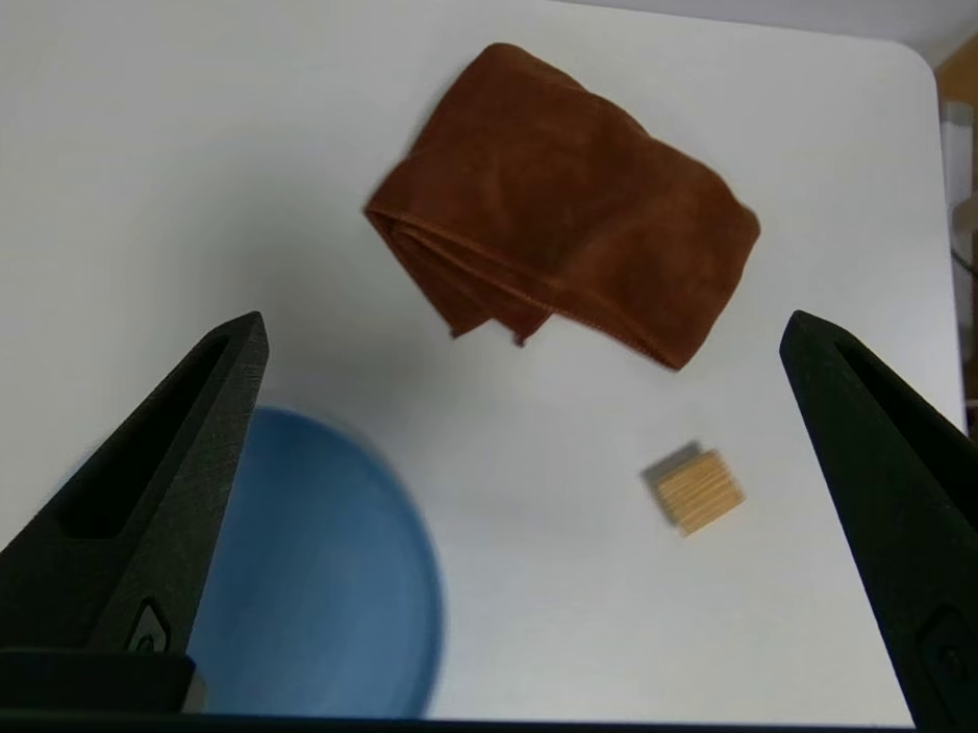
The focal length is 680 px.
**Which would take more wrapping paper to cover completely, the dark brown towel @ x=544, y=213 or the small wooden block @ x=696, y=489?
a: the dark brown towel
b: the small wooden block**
a

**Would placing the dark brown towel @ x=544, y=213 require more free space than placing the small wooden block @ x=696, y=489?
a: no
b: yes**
b

